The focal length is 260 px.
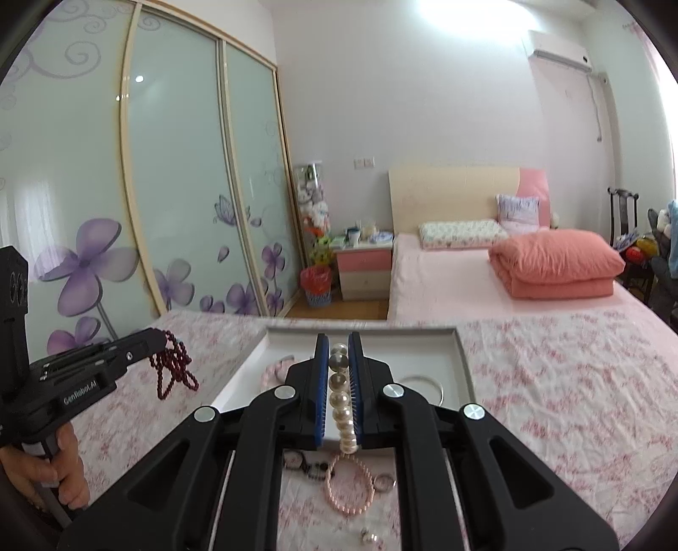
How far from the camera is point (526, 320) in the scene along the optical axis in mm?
397

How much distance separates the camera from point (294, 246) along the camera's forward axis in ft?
7.799

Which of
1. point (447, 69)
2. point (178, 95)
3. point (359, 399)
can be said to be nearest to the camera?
point (359, 399)

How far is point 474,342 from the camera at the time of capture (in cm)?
38.0

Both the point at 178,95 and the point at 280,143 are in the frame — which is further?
the point at 280,143

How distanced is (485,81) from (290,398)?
8.724 ft

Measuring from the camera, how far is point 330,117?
2.039m

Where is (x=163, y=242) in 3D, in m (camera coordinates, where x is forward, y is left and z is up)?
(1.017, 0.818, 0.152)

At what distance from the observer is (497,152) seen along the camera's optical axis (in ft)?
5.893

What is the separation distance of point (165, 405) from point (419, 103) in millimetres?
2459

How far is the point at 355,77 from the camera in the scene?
1.843 m

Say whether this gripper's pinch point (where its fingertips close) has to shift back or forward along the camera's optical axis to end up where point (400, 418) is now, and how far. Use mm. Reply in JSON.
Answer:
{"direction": "back", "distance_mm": 65}

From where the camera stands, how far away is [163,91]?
2.802 feet

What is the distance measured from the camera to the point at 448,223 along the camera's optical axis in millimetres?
1981

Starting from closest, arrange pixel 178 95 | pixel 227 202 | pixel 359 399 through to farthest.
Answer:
pixel 359 399 → pixel 178 95 → pixel 227 202

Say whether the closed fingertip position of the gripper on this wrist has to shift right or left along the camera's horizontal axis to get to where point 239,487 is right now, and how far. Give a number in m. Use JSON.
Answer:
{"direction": "left", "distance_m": 0.022}

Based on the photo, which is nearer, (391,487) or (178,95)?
(391,487)

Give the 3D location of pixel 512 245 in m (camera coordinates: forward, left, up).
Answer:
(1.092, -0.863, 0.148)

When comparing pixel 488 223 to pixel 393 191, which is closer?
pixel 488 223

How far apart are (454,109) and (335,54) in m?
1.199

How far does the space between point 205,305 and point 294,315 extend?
35.89 inches

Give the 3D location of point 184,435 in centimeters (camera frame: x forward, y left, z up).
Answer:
(5.1, 4.1, -4.3)

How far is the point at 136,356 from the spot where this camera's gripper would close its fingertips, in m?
0.146

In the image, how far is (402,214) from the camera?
2.137m

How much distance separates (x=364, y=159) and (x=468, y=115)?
3.429 ft

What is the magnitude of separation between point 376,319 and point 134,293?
1553 mm

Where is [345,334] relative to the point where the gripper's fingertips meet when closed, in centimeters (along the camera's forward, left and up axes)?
(29.4, -1.1, -6.0)
